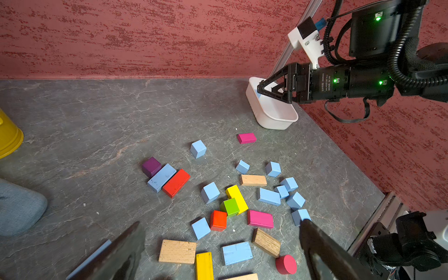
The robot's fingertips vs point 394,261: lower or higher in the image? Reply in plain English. The robot's fingertips are higher in the image.
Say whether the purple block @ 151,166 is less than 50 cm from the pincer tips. yes
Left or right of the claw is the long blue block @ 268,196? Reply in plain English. Right, judging by the image.
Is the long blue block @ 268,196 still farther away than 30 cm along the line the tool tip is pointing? no
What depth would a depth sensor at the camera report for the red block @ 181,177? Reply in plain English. Depth: 36.9 cm.
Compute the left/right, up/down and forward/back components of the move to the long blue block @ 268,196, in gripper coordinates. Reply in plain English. You'd move 12.1 cm to the right, 22.5 cm down and 24.1 cm forward.
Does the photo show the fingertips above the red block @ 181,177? No.
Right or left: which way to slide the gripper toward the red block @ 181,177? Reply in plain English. That's left.
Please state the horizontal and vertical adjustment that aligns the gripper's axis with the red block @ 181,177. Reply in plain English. To center the red block @ 181,177 on the tool axis, the gripper moves 9.6 cm to the left and 15.4 cm down.
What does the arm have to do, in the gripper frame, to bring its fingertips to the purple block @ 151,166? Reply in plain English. In the gripper frame, the offset from the fingertips to the purple block @ 151,166 is 15.5 cm to the left, 12.0 cm down and 22.1 cm forward.
